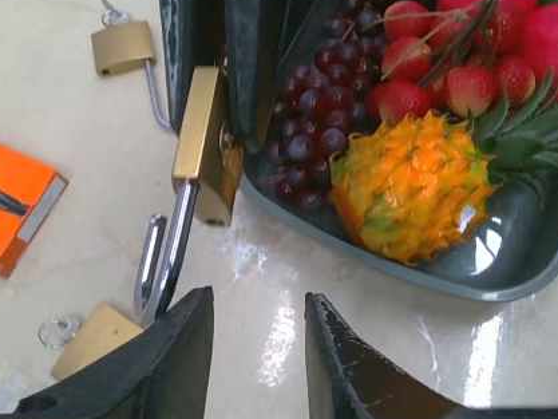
Which one is deeper in the image, the held padlock located at [201, 141] or the point at [74, 106]?
=> point at [74, 106]
Which one is deeper in the image, the point at [478, 151] or the point at [154, 392]?
=> point at [478, 151]
How far is the point at [80, 344] from me, looking through this camera, in mm?
=> 395
In the actual world, the held padlock located at [201, 141] is how far from the point at [74, 106], in mm?
=> 417
Estimate the distance that separates the point at [87, 292] and the point at [80, 344]. Use mm.
=> 47
What's the distance to the point at [503, 14] from the camera position, in mm?
=> 373
Next, the distance between the point at [478, 151] and the point at [503, 14]. Use mm.
=> 109
Let me know the depth of the point at [420, 321]. Use mm.
=> 393
